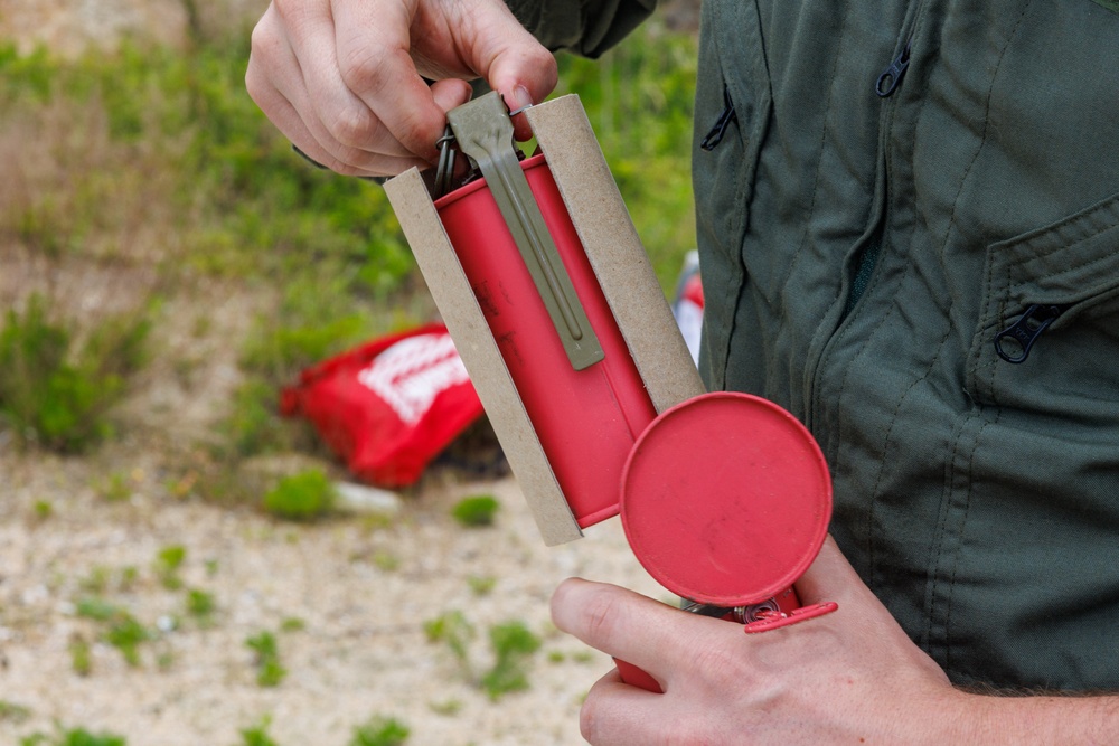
Operator: How far into the scene is the red circular cap at column 726, row 500, counting from the camera?
Robot: 0.472 m
Operator: At what distance from the camera does the olive green safety lever at column 525, row 219 appear?
Robot: 0.489 m
Operator: Does the red cylindrical canister at column 536, row 349 fall at a range of less than 0.2 m from the camera? Reply YES or NO.
Robot: NO
Operator: Give an estimate of the distance between the red circular cap at column 726, row 500 and the olive green safety lever at column 525, row 219.
Robot: 0.106 m
Operator: Check whether pixel column 1002, row 232 lies at a greater depth than pixel column 721, row 140. Reply YES or NO.
Robot: NO
Operator: So how far away from us is pixel column 882, row 564 in this picture?
Robot: 0.517 m
Operator: need distance the red cylindrical canister at column 536, row 349 to pixel column 1002, row 232
Robot: 0.146 m
